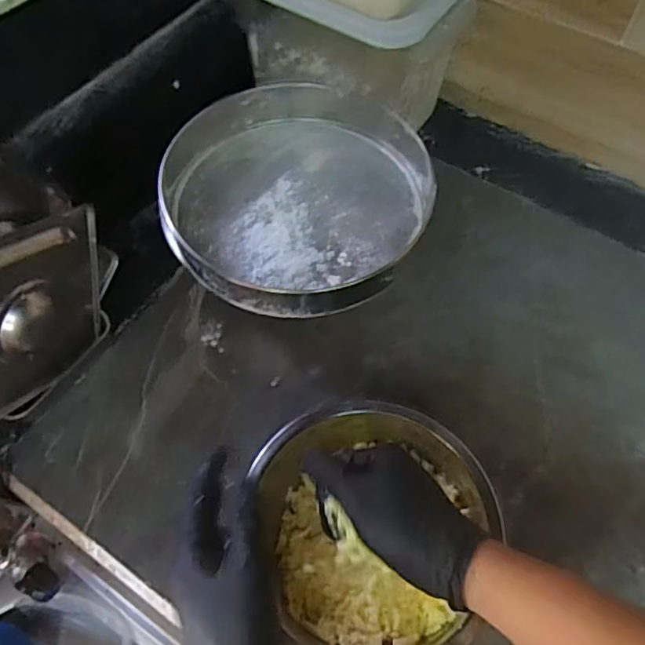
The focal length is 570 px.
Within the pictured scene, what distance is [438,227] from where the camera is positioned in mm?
694

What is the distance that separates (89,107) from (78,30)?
0.232ft

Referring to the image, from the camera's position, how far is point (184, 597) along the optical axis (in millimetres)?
358

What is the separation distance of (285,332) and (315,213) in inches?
5.56

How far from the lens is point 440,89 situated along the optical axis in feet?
2.534

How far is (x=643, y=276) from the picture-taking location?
2.229ft

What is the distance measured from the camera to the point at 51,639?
24.14 inches

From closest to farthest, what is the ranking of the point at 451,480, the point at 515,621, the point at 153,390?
the point at 515,621, the point at 451,480, the point at 153,390

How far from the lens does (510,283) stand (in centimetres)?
66.5

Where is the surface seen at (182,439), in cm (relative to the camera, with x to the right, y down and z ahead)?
(-14.0, 11.6, 57.1)

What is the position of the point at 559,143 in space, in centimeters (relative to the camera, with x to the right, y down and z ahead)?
(31.8, -24.0, 76.7)

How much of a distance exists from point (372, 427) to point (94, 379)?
289 mm

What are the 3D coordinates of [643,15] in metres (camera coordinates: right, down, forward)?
(0.341, -0.327, 0.609)

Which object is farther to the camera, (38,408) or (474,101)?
(474,101)

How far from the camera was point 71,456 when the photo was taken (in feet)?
1.809

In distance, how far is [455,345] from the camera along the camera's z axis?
0.637m

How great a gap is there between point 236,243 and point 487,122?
0.447 m

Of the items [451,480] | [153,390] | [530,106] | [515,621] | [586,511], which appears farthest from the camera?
[530,106]

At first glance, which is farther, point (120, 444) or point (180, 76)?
point (180, 76)

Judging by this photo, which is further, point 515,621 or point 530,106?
point 530,106

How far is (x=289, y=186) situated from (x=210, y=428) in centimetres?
25.5

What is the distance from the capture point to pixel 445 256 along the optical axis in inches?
26.82

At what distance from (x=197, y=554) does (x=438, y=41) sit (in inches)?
21.95
